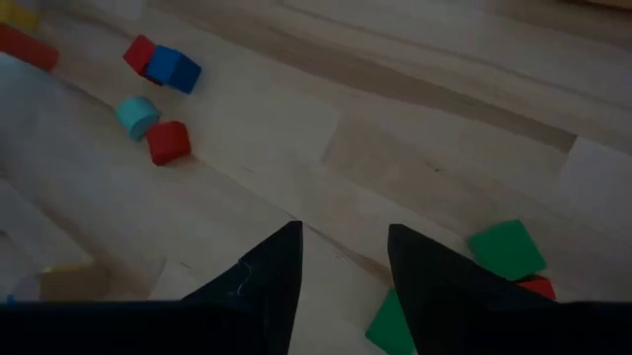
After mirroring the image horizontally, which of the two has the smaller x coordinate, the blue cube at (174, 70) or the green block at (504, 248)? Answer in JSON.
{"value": "the green block"}
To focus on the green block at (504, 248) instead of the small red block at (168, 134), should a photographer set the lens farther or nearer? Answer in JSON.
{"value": "nearer"}
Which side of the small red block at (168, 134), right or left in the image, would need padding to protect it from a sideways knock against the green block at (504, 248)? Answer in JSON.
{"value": "right"}
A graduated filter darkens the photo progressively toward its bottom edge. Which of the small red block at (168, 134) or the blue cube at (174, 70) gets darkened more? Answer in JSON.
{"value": "the small red block"}
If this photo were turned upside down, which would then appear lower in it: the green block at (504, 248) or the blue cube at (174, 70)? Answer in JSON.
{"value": "the blue cube"}
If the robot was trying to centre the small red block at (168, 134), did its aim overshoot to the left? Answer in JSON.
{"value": "no"}
